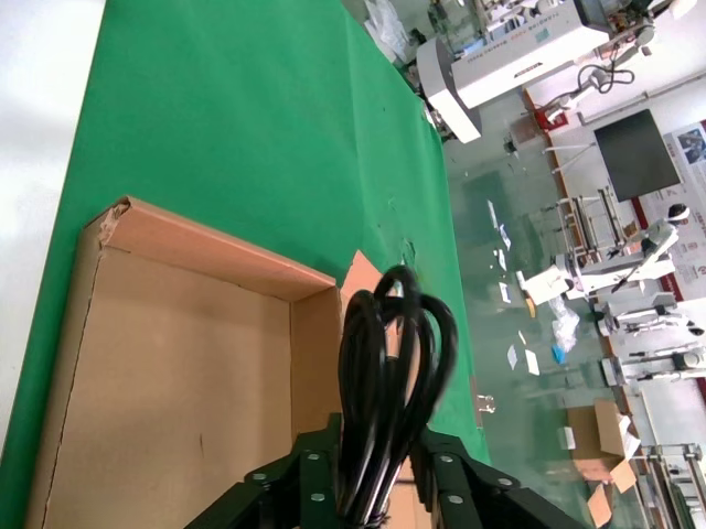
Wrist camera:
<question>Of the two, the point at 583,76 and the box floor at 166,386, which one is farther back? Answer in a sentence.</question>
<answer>My answer is the point at 583,76.</answer>
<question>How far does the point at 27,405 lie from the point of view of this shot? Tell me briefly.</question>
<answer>Looks like 0.20 m.</answer>
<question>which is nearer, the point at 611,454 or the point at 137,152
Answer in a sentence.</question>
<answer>The closer one is the point at 137,152.</answer>
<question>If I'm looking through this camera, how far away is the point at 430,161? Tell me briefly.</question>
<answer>About 0.76 m from the camera.</answer>
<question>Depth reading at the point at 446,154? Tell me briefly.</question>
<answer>3.27 m from the camera.</answer>
